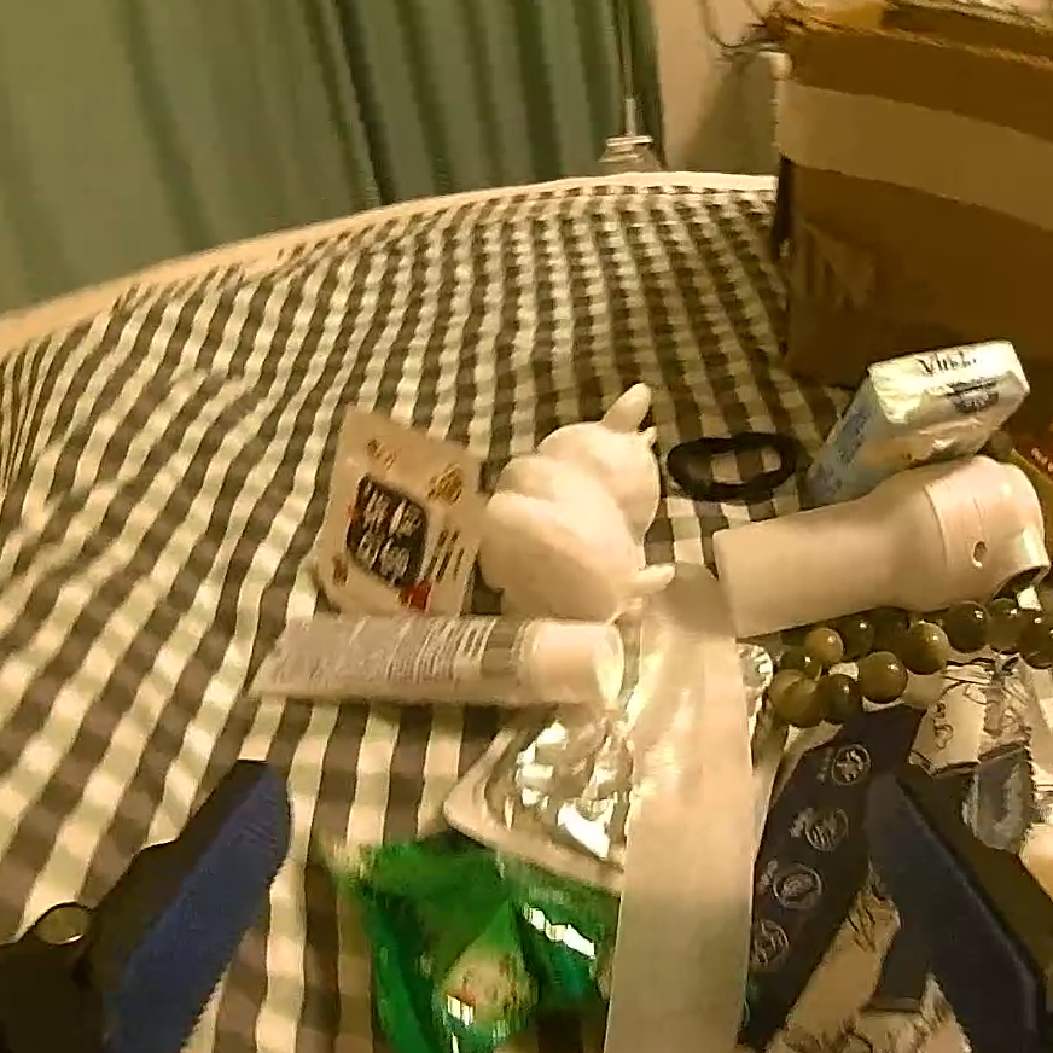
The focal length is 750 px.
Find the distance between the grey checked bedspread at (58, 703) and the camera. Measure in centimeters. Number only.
15.9

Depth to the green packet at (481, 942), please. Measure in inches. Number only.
5.0

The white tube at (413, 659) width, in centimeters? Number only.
2.3

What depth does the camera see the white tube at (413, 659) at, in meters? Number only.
0.194

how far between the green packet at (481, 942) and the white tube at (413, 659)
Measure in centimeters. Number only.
8.5

